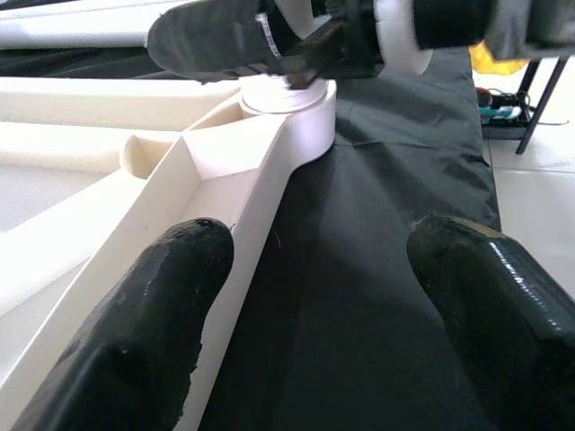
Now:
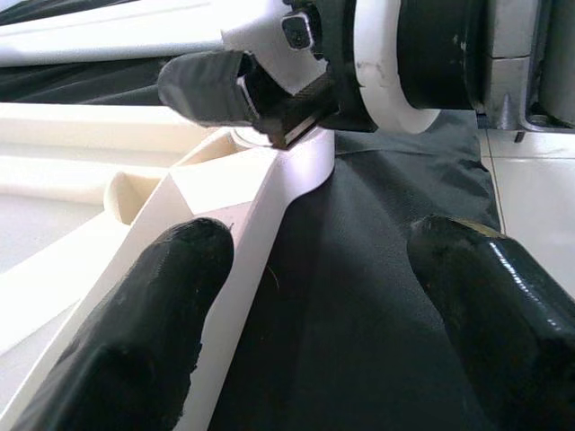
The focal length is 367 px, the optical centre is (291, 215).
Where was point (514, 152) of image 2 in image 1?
[515, 163]
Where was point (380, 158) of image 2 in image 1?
[383, 150]
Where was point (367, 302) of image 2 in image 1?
[364, 284]
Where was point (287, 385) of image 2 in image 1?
[282, 359]
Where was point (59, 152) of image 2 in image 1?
[67, 129]
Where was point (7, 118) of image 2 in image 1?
[18, 93]
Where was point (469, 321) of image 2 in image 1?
on the gripper
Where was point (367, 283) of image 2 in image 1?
[365, 266]
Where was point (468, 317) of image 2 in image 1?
on the gripper
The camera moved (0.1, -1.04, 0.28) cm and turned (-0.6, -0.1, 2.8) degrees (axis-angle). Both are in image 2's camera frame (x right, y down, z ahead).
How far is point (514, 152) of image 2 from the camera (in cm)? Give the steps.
Same point in image 1: (515, 163)
Lens distortion: small
Without the rotation = (515, 163) rotated by (0.6, 0.1, -2.8) degrees = (513, 148)
Shift in y = 148 − 152 = -4 px, too small to triangulate
Depth by eye ≈ 94.1 cm
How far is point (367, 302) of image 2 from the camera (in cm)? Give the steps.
Same point in image 1: (364, 284)
Lens distortion: small
Without the rotation = (364, 284) rotated by (0.6, 0.1, -2.8) degrees = (368, 276)
Shift in y = 276 − 302 = -26 px
Pixels from centre = 276 − 215 = 61 px
Depth = (focal length × move down − pixels from centre × move ahead) / shift = (367 × (-1.04) − 61 × 0.28) / (-26) = (-381.68 − 17.08) / (-26) = -398.76 / (-26) = 15.3 cm
